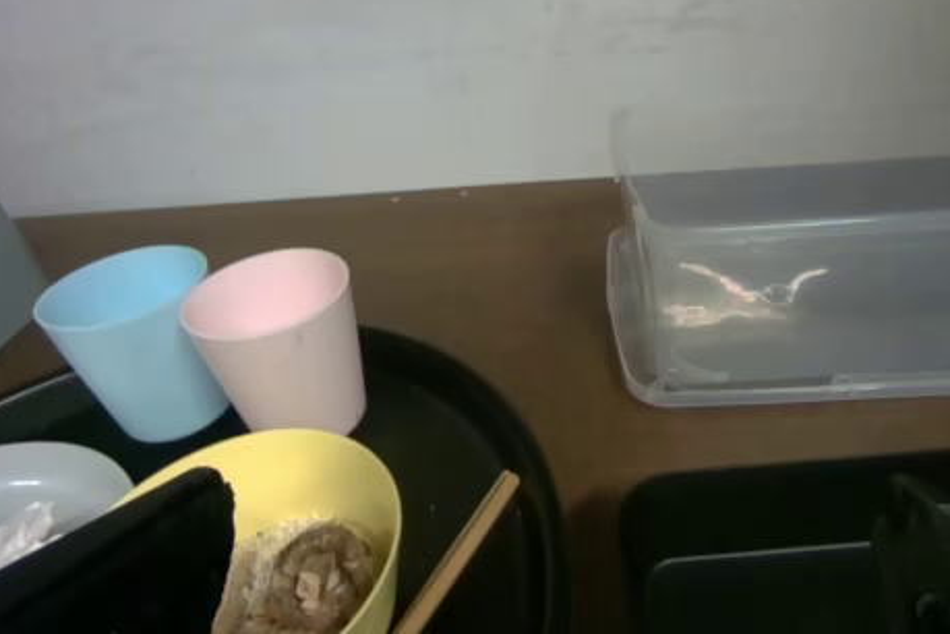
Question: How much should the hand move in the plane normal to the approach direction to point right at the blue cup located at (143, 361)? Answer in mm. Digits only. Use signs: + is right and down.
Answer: -195, 106

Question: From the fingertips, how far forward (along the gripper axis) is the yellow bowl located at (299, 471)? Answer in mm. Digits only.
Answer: 148

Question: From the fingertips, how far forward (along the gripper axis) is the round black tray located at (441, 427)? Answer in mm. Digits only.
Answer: 200

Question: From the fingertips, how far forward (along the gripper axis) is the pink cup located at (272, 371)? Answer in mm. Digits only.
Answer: 177

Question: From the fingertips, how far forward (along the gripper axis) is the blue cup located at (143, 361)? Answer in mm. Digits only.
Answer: 197

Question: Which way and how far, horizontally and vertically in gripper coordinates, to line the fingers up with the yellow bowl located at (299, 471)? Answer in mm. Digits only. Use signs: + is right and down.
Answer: -107, 128

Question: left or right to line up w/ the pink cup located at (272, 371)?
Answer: left

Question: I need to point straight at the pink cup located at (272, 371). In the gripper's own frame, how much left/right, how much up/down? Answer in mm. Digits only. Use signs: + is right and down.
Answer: -124, 98

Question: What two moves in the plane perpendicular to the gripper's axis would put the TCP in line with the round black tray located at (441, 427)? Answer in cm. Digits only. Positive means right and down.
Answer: -5.5, 14.6

